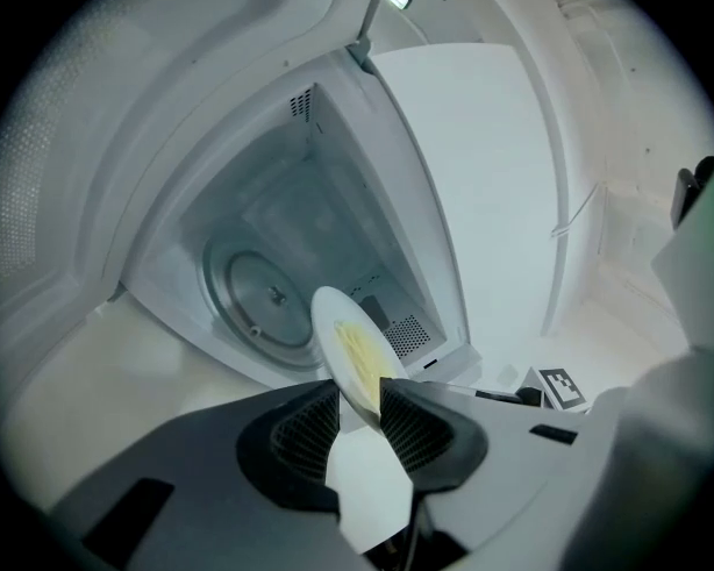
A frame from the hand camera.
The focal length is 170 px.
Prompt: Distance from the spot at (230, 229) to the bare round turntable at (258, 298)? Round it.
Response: approx. 5 inches

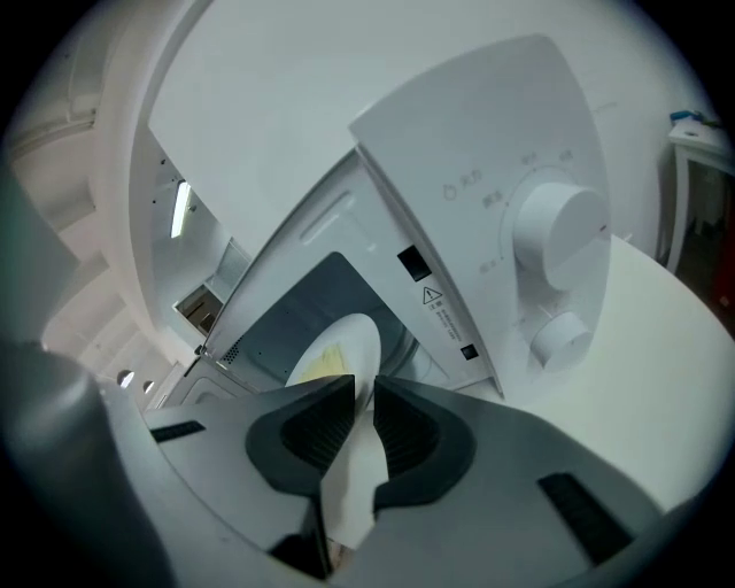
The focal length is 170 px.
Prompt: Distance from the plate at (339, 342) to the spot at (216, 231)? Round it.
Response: approx. 162 inches

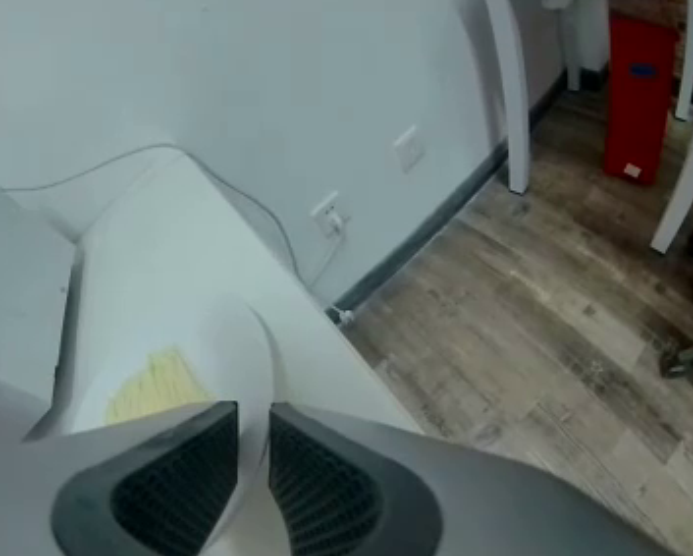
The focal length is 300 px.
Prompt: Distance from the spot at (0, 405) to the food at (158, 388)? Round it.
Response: approx. 6 inches

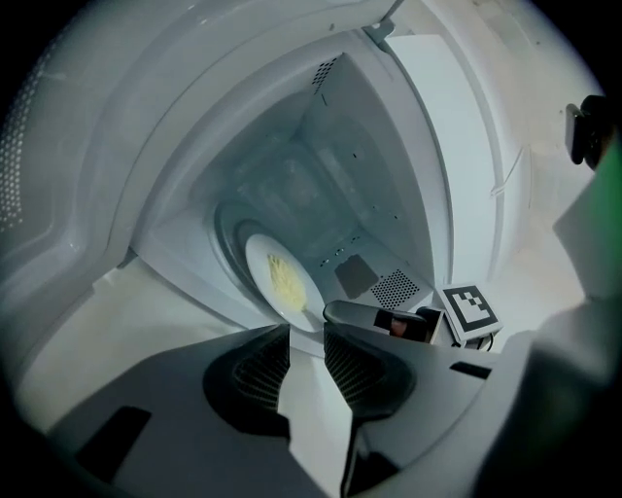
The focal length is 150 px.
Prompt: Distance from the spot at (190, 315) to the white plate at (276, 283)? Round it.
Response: approx. 4 inches

